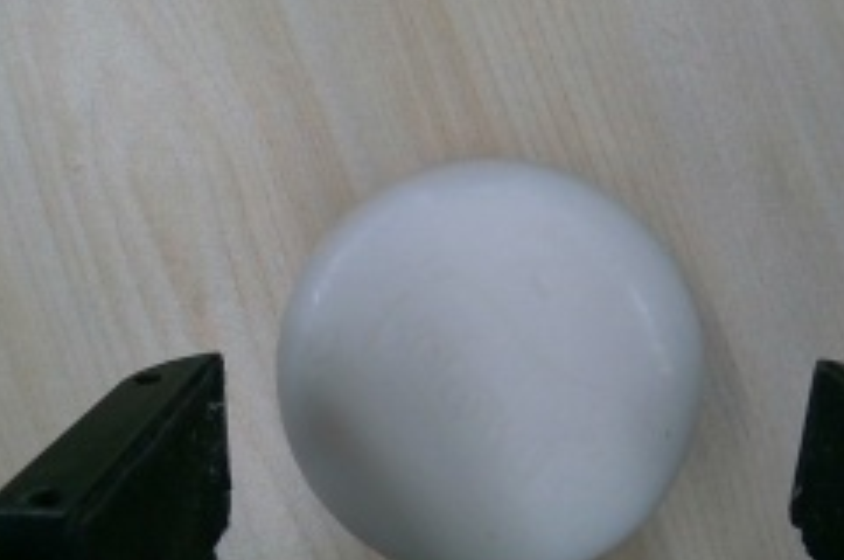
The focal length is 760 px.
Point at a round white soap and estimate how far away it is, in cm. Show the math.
Pixel: (492, 337)
Opposite edges: (278, 372), (698, 372)
Size in the image = 698 − 278 = 420 px
Actual size ≈ 6.3 cm
Distance from the camera = focal length × actual size / size in the image = 760 × 6.3 / 420 = 11.4 cm
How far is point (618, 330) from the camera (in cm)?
11.2
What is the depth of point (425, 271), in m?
0.114
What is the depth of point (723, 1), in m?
0.140
